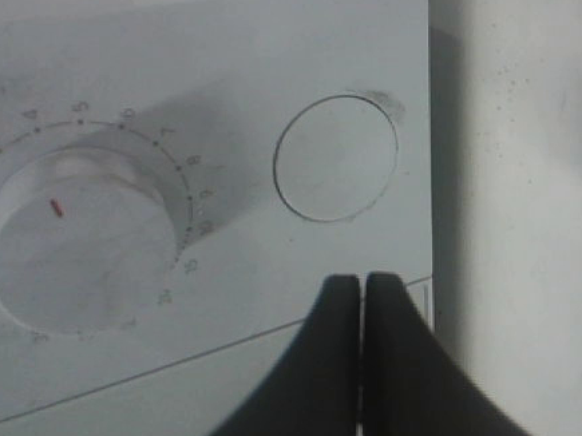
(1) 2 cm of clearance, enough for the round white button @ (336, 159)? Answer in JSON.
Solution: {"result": false}
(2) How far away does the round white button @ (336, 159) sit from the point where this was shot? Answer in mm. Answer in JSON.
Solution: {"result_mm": 175}
